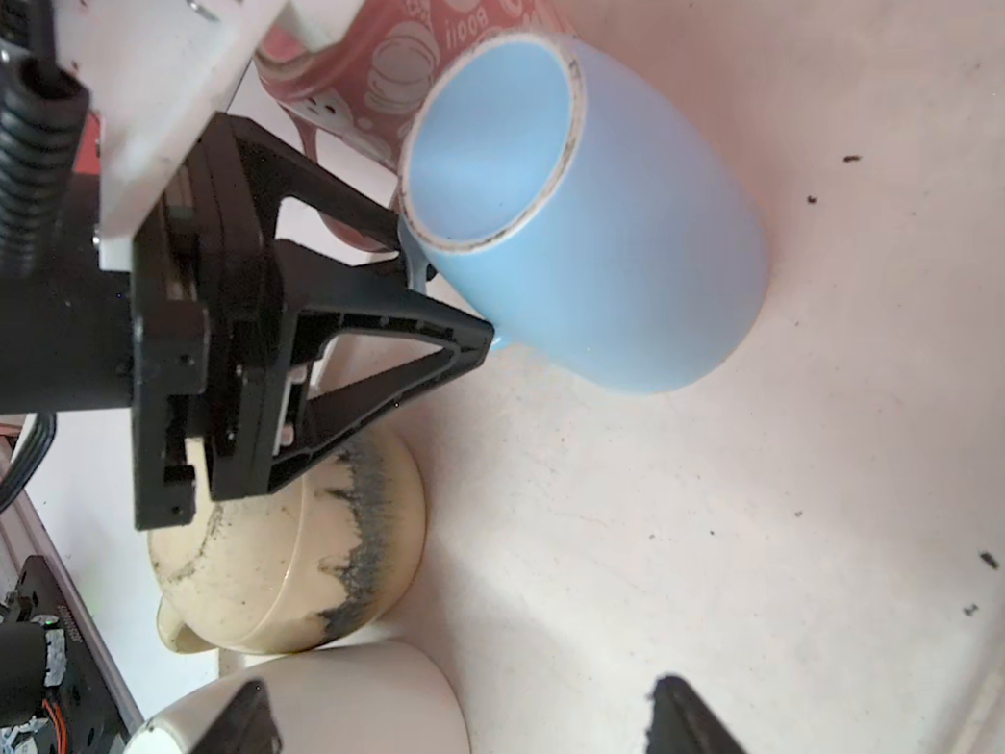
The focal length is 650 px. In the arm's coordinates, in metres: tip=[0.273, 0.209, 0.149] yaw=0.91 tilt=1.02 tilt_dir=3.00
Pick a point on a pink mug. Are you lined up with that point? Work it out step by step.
Pink mug: at (435, 21)
Spot straight below the gripper: (724, 658)
Offset right in the picture ≈ -0.027 m
Offset up in the picture ≈ 0.168 m
Picture right, in the arm's axes = (cos(yaw), sin(yaw)) = (cos(0.91), sin(0.91)) = (0.614, 0.790)
Picture up, in the arm's axes = (-sin(yaw), cos(yaw)) = (-0.790, 0.614)
Move = offset right × picture right + offset up × picture up = -0.027 × (0.614, 0.790) + 0.168 × (-0.790, 0.614) = (-0.149, 0.082) m
New position = tip + move = (0.273, 0.209) + (-0.149, 0.082) = (0.124, 0.291) m
Length of the move = √((-0.149)² + 0.082²) = 0.170 m
Lined up (within 0.02 m)? 0.170 ≥ 0.02, so no
